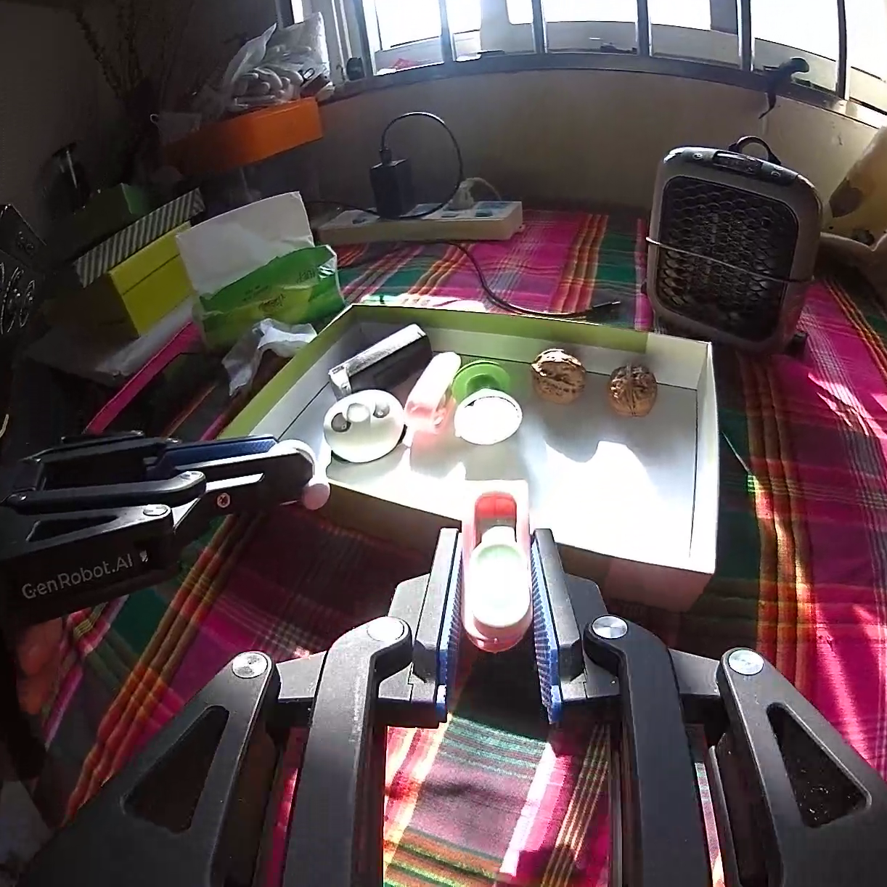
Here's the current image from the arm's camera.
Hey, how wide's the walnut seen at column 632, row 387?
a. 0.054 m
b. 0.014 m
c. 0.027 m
c. 0.027 m
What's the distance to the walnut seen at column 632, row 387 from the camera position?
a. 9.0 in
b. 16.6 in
a. 9.0 in
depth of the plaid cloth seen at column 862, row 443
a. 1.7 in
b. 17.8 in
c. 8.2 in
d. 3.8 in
c. 8.2 in
